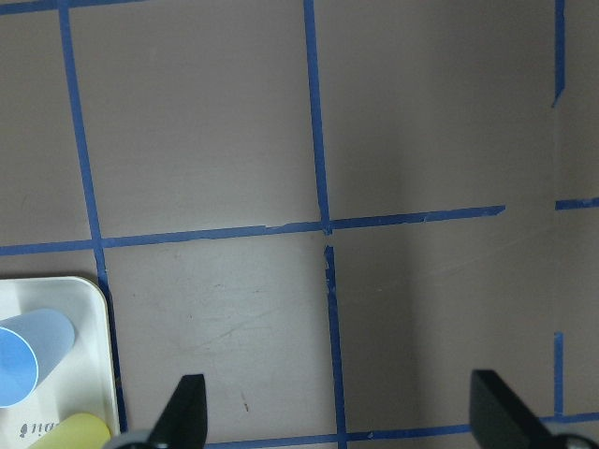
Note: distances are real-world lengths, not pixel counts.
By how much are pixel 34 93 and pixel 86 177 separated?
97 mm

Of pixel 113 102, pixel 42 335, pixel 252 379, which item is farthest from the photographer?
pixel 252 379

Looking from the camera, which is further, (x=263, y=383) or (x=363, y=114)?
(x=263, y=383)

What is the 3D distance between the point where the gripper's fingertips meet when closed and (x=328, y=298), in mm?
305

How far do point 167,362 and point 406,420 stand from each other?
10.73 inches

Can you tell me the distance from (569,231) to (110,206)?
479 millimetres

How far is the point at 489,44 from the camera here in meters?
0.427

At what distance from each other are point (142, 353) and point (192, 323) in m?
0.065

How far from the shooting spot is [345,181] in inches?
17.58

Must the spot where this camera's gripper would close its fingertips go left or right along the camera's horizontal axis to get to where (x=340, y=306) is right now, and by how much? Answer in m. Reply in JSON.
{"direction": "right", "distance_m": 0.028}

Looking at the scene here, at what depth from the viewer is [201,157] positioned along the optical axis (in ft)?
1.455

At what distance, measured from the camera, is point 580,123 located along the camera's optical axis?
1.437 feet

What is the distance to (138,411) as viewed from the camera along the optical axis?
0.482 meters

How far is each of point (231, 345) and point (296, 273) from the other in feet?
0.350

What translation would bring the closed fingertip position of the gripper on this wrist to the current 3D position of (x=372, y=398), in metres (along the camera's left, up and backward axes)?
(-0.065, -0.133, -0.319)

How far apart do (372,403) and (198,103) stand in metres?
0.371

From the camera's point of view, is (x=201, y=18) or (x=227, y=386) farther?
(x=227, y=386)

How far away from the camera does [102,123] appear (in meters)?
0.439

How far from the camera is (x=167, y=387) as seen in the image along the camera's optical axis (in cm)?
47.8

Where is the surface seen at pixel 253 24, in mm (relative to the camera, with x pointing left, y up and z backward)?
(48, 198, -425)

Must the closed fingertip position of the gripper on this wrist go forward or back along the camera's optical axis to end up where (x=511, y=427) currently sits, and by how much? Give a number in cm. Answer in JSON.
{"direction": "back", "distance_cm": 4.4}

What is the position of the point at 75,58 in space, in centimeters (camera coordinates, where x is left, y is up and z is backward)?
(22.5, 16.7, -43.0)

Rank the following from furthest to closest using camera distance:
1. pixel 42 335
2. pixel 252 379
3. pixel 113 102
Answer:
pixel 252 379 → pixel 113 102 → pixel 42 335

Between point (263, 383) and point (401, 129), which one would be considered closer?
point (401, 129)

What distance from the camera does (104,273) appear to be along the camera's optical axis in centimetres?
46.1

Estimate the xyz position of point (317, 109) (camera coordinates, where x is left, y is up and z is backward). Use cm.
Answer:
(-1.6, 11.7, -43.7)

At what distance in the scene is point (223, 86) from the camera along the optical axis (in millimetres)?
434
